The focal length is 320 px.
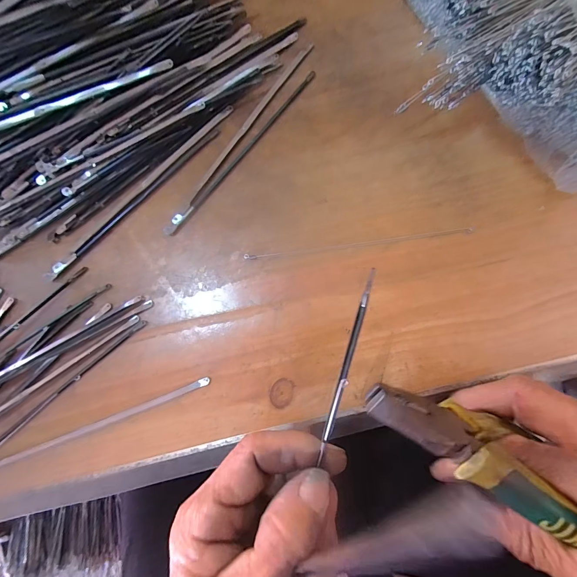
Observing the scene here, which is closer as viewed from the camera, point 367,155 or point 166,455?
point 166,455

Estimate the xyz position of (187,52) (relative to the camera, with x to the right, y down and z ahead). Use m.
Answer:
(-0.075, -0.176, 0.242)

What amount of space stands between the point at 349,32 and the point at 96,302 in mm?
294

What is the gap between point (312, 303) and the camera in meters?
0.24

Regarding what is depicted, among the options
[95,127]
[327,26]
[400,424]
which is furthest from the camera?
[327,26]

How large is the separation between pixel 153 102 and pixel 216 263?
0.13m

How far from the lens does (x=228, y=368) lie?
23.3 cm

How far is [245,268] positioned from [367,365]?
11.3 cm

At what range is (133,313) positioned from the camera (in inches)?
9.39

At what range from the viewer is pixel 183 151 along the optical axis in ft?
0.84

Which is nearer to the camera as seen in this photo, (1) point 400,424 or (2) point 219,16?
(1) point 400,424

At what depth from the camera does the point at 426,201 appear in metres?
0.24

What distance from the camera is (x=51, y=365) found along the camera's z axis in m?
0.23

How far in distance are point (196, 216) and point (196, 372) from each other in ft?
0.38

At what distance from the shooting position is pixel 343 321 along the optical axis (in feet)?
0.77

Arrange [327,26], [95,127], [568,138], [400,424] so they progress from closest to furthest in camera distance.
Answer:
[400,424] < [568,138] < [95,127] < [327,26]

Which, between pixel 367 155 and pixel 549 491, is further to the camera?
pixel 367 155

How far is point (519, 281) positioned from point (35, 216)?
14.25 inches

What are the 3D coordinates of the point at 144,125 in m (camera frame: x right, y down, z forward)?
(-0.108, -0.122, 0.243)

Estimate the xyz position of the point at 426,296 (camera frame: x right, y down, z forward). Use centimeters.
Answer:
(10.0, 0.6, 23.5)

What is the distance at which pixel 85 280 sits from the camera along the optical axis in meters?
0.24

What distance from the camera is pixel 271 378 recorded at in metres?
0.23

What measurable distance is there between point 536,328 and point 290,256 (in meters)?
0.18
